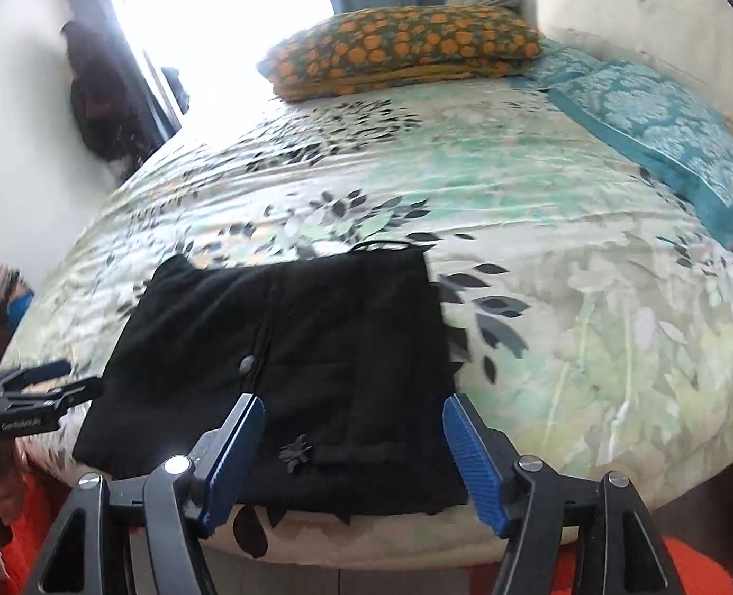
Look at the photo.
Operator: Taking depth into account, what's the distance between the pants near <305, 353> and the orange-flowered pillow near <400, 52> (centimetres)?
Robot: 102.6
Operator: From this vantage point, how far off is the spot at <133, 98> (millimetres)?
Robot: 1705
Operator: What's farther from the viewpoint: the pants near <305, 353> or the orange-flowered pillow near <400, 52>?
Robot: orange-flowered pillow
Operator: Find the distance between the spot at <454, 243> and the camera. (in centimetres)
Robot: 33.7
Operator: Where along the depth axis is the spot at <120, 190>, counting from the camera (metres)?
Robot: 0.869
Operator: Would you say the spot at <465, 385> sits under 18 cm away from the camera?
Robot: no
